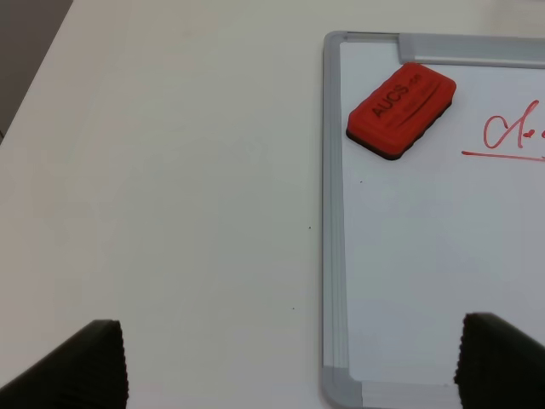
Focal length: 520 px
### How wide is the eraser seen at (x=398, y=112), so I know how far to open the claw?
6.0 cm

